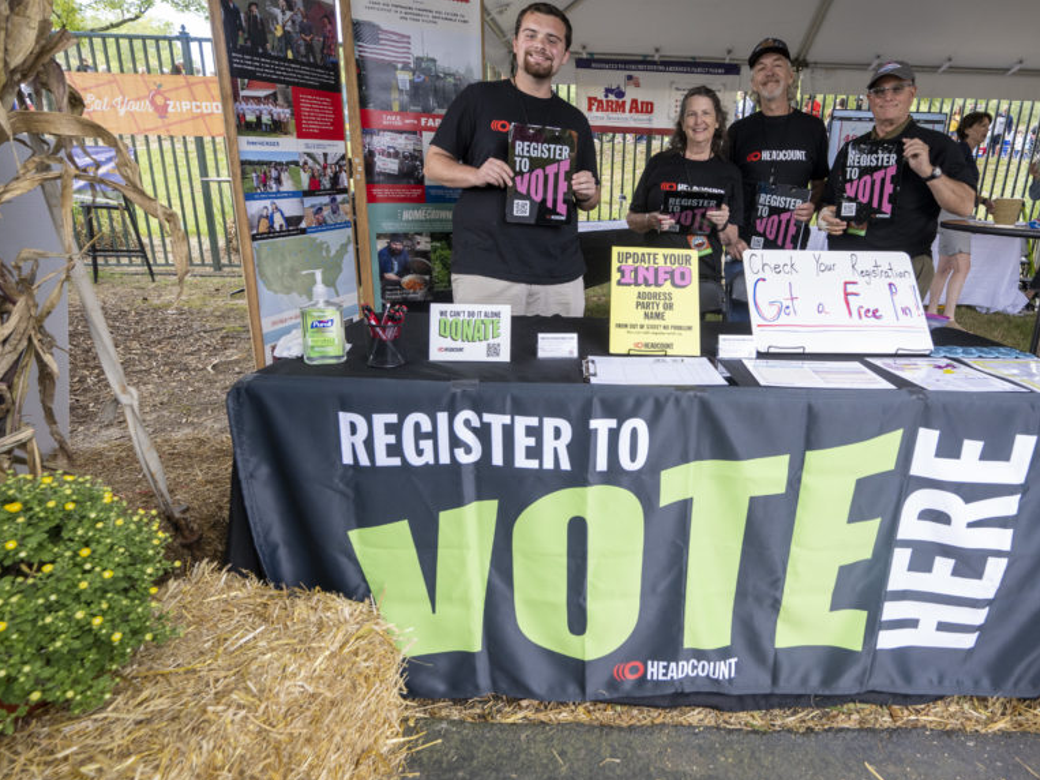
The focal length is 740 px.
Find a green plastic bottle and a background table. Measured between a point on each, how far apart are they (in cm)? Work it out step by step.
Green plastic bottle: pixel (322, 326), depth ≈ 143.0 cm
Background table: pixel (689, 524), depth ≈ 143.2 cm
Offset across the image ≈ 80.8 cm
Depth offset = 143.2 - 143.0 = 0.2 cm
Distance = √(offset across the image² + depth offset²) = √(80.8² + 0.2²) = 80.8 cm
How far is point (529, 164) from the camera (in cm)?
181.6
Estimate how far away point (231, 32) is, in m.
2.247
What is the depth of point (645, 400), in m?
1.374
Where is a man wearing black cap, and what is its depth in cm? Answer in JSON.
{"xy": [776, 150], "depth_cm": 237.2}
